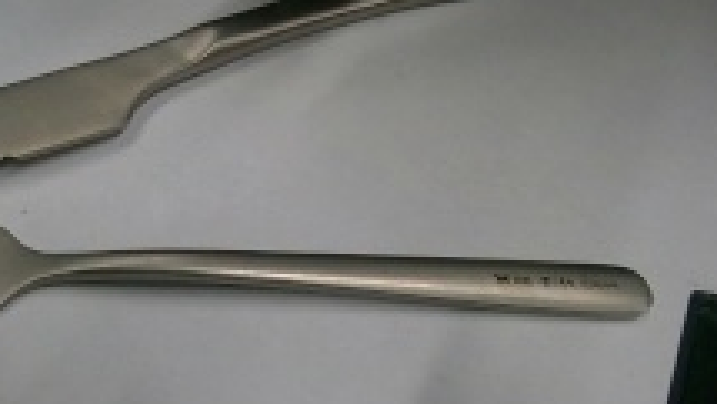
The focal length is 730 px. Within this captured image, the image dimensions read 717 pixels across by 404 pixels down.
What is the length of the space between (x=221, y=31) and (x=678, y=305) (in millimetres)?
128

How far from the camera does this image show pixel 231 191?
159 mm

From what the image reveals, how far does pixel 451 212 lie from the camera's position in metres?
0.17

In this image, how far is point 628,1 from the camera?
0.26 metres

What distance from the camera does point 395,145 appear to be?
0.18m

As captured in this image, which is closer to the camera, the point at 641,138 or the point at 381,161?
the point at 381,161

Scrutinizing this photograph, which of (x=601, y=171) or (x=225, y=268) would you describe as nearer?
(x=225, y=268)

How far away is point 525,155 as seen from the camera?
7.69 inches

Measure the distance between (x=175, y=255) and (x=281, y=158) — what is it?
4.3 cm

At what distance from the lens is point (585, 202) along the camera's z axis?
0.19 m

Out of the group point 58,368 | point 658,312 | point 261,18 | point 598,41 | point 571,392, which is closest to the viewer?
point 58,368

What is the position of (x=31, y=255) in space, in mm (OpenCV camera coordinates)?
(-62, 10, 130)

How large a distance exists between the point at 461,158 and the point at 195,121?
0.07 m

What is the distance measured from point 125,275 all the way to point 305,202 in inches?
1.81

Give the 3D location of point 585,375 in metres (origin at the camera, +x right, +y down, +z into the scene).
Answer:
(0.045, 0.036, 0.153)

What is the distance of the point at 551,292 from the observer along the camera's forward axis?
0.16 metres

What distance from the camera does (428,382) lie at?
14.1 cm

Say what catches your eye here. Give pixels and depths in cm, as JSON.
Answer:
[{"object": "fork", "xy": [91, 258], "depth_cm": 13.2}]
